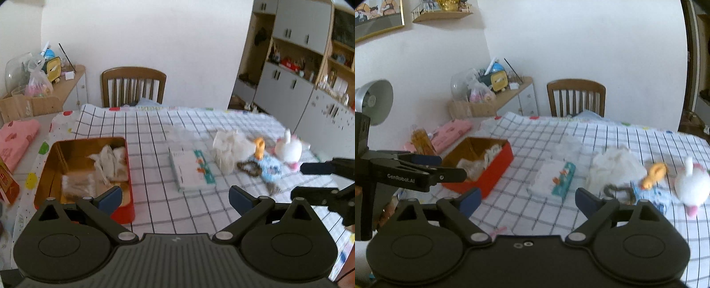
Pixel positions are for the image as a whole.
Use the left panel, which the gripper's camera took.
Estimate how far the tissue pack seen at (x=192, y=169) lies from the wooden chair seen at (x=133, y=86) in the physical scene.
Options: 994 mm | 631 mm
994 mm
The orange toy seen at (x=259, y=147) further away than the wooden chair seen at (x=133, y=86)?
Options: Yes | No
No
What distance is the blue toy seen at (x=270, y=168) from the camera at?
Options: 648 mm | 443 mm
443 mm
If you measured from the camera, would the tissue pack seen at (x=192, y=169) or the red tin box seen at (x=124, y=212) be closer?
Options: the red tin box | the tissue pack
the red tin box
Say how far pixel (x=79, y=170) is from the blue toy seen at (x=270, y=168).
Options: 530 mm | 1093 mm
530 mm
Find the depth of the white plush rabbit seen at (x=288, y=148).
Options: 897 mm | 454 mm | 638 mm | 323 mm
454 mm
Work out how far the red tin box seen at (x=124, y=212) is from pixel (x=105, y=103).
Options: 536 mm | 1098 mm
1098 mm
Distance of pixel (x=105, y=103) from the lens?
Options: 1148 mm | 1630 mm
1148 mm
